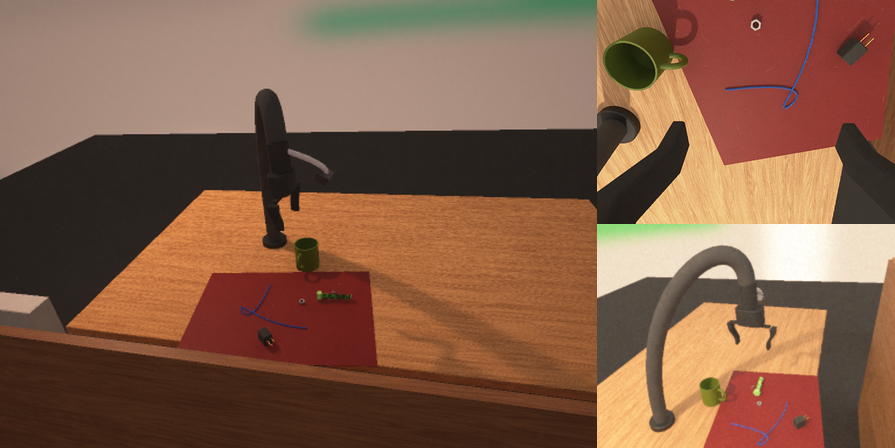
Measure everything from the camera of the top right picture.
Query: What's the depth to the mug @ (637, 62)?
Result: 40.0 cm
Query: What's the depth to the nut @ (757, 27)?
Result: 36.5 cm
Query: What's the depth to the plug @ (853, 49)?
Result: 35.8 cm
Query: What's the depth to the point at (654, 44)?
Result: 33.7 cm
